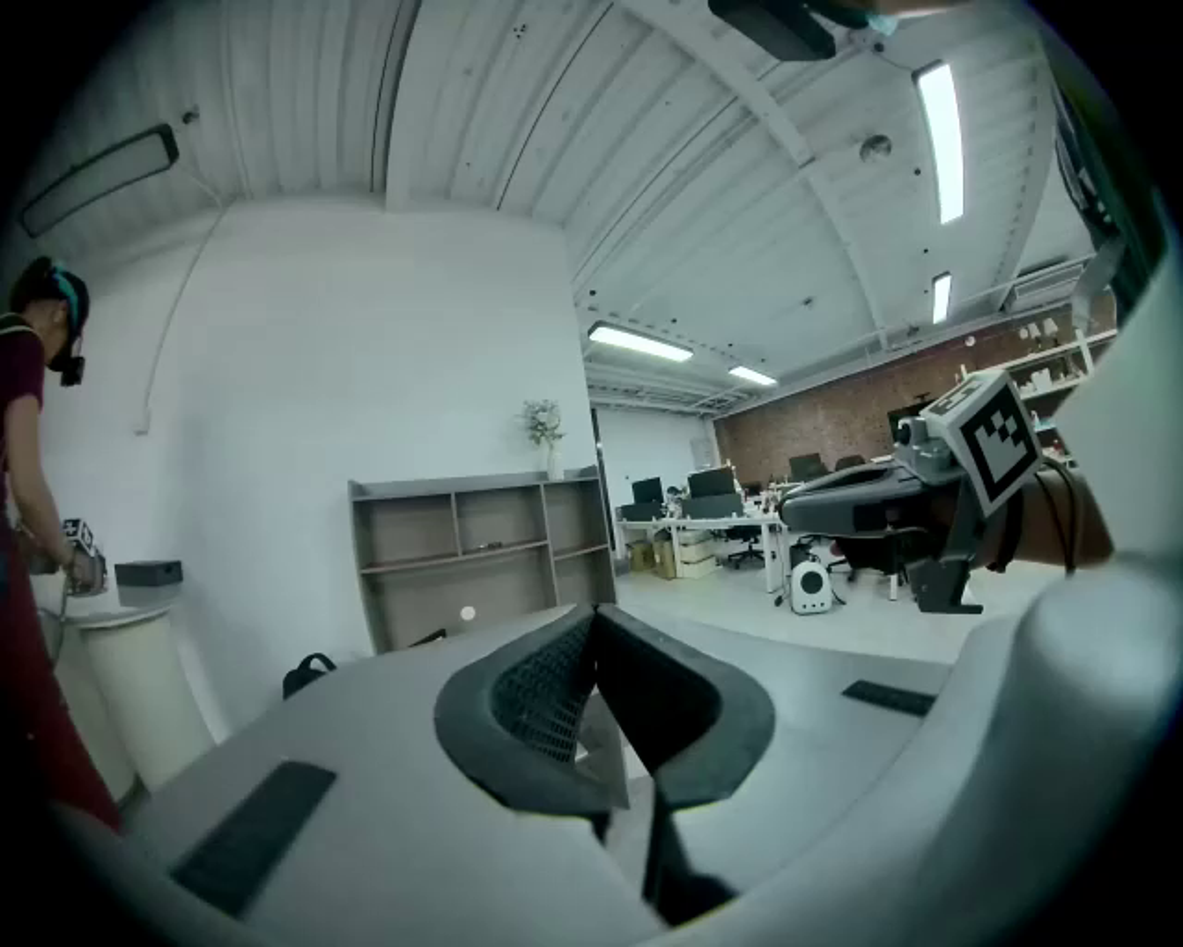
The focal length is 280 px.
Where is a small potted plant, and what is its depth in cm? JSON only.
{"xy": [544, 418], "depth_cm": 116.1}
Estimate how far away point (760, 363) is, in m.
4.614
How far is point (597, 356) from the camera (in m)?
3.878
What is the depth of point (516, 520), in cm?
120.6
